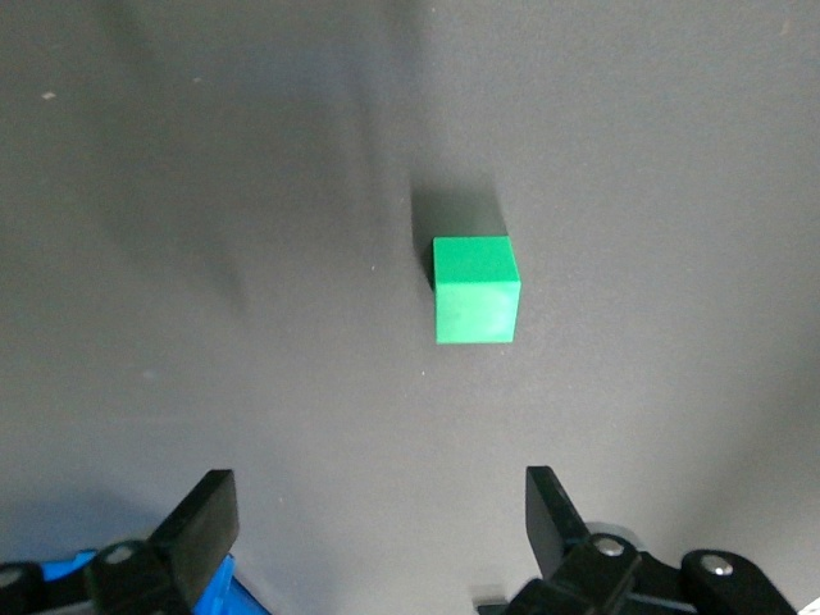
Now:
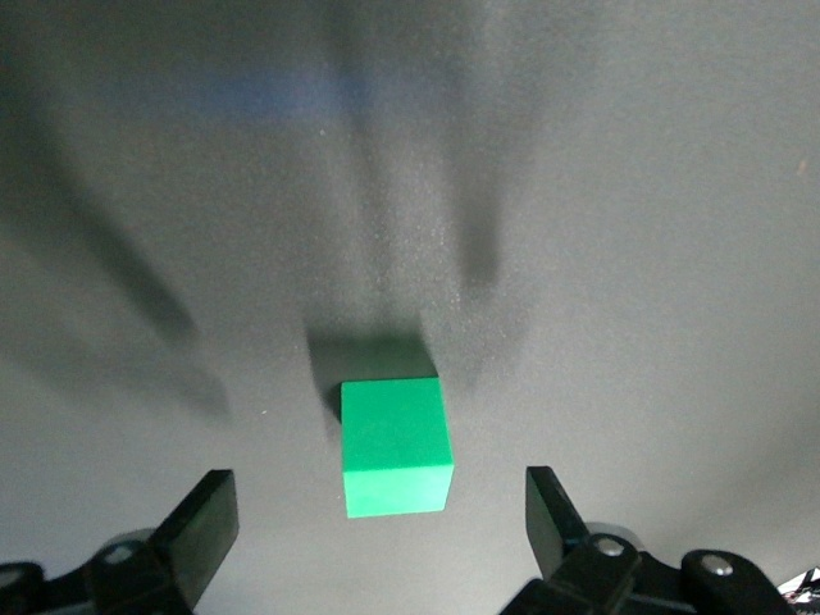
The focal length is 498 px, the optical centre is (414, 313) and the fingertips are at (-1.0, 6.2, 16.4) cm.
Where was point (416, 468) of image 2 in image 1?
[490, 283]
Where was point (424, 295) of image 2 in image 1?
[497, 153]
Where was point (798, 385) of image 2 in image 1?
out of view
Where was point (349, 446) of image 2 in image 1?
[440, 274]
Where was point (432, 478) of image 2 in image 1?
[503, 299]
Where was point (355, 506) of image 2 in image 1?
[443, 326]
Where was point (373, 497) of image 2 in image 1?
[457, 316]
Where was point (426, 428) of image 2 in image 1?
[498, 264]
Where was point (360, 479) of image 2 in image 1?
[448, 292]
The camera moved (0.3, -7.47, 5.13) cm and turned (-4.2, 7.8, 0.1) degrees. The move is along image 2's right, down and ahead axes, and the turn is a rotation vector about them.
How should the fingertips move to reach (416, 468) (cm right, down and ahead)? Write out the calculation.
In image 1: (490, 283)
Lens distortion: small
Corrected for the turn = (490, 283) rotated by (4.2, -7.8, -0.1) degrees = (422, 247)
Shift in y = 247 - 468 = -221 px
Pixels from centre = 247 - 313 = -66 px
Depth = (focal length × move down - pixels from centre × move ahead) / shift = (498 × (-7.47) - (-66) × 5.13) / (-221) = (-3720.06 - (-338.58)) / (-221) = -3381.48 / (-221) = 15.3 cm
Right of the camera = (x - centre x) × depth / focal length = (416 - 414) × 15.3 / 498 = 0.1 cm
Down from the camera = (y - centre y) × depth / focal length = (468 - 313) × 15.3 / 498 = 4.8 cm
From the fingertips = (right, down, depth) - fingertips = (0.1, 4.8, 15.3) - (-1.0, 6.2, 16.4) = (1.1, -1.4, -1.1) cm
Between the fingers? maybe
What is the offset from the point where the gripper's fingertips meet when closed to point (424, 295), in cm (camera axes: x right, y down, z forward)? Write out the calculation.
In image 1: (497, 153)
Lens distortion: small
Corrected for the turn = (497, 153) rotated by (4.2, -7.8, -0.1) degrees = (429, 114)
Shift in y = 114 - 295 = -181 px
Pixels from centre = 114 - 313 = -199 px
Depth = (focal length × move down - pixels from centre × move ahead) / shift = (498 × (-7.47) - (-199) × 5.13) / (-181) = (-3720.06 - (-1020.87)) / (-181) = -2699.19 / (-181) = 14.9 cm
Right of the camera = (x - centre x) × depth / focal length = (424 - 414) × 14.9 / 498 = 0.3 cm
Down from the camera = (y - centre y) × depth / focal length = (295 - 313) × 14.9 / 498 = -0.5 cm
From the fingertips = (right, down, depth) - fingertips = (0.3, -0.5, 14.9) - (-1.0, 6.2, 16.4) = (1.3, -6.7, -1.5) cm
Between the fingers? no
